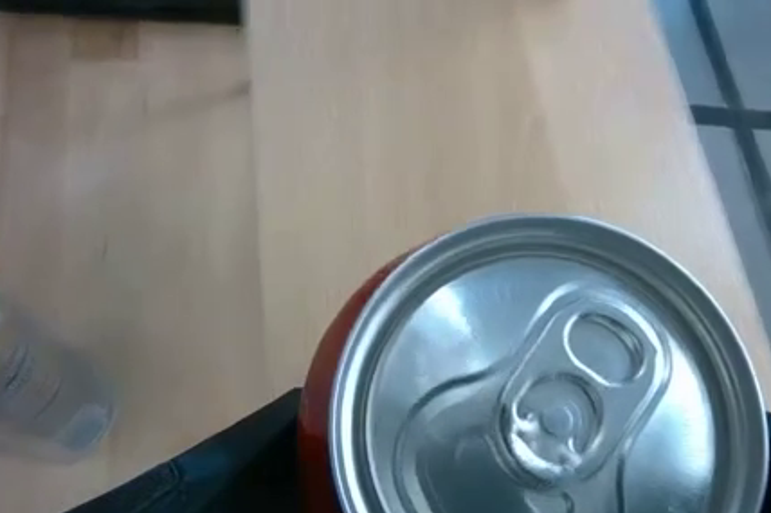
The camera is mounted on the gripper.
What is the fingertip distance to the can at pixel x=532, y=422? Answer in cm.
Estimated at 2.8 centimeters.
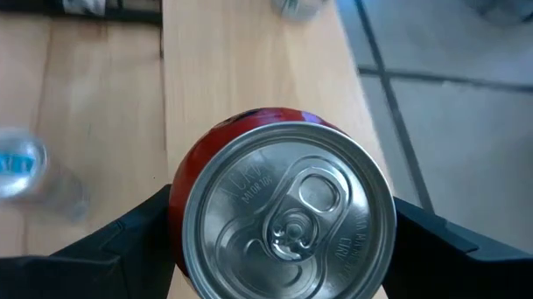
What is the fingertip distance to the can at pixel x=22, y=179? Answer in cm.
Estimated at 18.9 centimeters.
